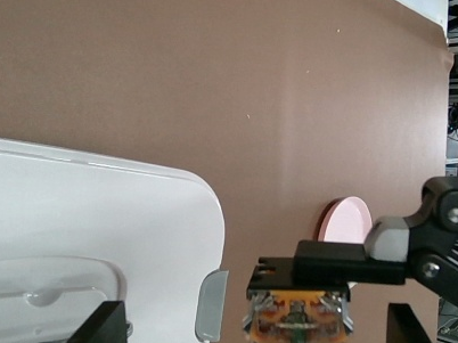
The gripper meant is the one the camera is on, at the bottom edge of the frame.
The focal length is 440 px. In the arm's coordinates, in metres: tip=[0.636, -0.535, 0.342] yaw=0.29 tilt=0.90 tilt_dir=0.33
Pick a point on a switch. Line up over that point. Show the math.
Switch: at (296, 336)
Going straight down, the gripper lands at: (38, 249)
Gap right in the image ≈ 0.023 m
Gap up in the image ≈ -0.012 m
Image right, in the arm's axes = (cos(yaw), sin(yaw)) = (cos(0.29), sin(0.29)) = (0.958, 0.286)
Image up, in the arm's axes = (-sin(yaw), cos(yaw)) = (-0.286, 0.958)
Move = gap right × image right + gap up × image up = 0.023 × (0.958, 0.286) + (-0.012) × (-0.286, 0.958) = (0.025, -0.005) m
Goal = tip + move = (0.636, -0.535) + (0.025, -0.005) = (0.661, -0.540) m
Length of the move = √(0.025² + (-0.005)²) = 0.025 m
Lined up to begin with (within 0.02 m)? 0.025 ≥ 0.02, so no
